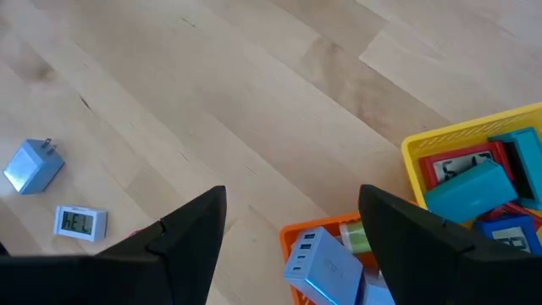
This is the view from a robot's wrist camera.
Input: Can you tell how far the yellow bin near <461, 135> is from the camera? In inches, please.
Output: Approx. 8 inches.
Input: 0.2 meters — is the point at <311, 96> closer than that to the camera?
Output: No.
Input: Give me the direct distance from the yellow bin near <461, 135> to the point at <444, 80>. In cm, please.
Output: Approx. 7 centimeters.
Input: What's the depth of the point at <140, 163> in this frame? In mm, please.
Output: Approx. 332 millimeters.
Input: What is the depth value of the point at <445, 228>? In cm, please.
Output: Approx. 7 centimeters.
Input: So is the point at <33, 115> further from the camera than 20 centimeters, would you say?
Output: Yes.
